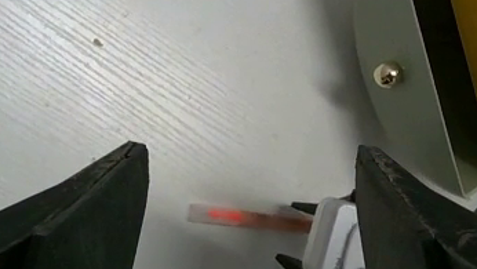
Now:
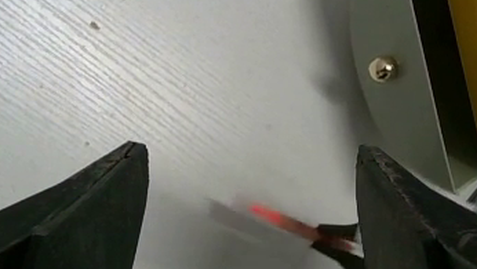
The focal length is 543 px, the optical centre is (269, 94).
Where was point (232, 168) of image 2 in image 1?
[239, 179]
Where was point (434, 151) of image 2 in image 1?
[442, 156]
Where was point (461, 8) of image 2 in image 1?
[465, 12]
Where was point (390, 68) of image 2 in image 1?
[395, 73]
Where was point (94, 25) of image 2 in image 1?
[97, 42]
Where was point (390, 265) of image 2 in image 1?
on the gripper
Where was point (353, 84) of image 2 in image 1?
[360, 90]
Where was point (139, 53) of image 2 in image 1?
[143, 67]
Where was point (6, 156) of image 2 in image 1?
[14, 175]
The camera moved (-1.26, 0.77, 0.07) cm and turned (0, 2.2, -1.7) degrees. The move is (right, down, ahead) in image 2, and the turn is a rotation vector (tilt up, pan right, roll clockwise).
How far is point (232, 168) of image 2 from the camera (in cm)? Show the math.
In image 1: (239, 179)
Lens distortion: small
With the camera's turn undone = (239, 179) rotated by (0, -2.2, 1.7) degrees = (216, 178)
Disparity in x = 216 - 232 = -16 px
Pixels from centre = 216 - 269 = -53 px
Depth = (focal length · move right - pixels from centre · move ahead) / disparity = (543 · (-1.26) - (-53) · 0.07) / (-16) = (-684.18 - (-3.71)) / (-16) = -680.47 / (-16) = 42.5 cm
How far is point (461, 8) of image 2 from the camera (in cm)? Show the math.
In image 1: (465, 12)
Lens distortion: small
With the camera's turn undone = (465, 12) rotated by (0, -2.2, 1.7) degrees = (444, 19)
Disparity in x = 444 - 461 = -17 px
Pixels from centre = 444 - 269 = 175 px
Depth = (focal length · move right - pixels from centre · move ahead) / disparity = (543 · (-1.26) - 175 · 0.07) / (-17) = (-684.18 - 12.25) / (-17) = -696.43 / (-17) = 41.0 cm
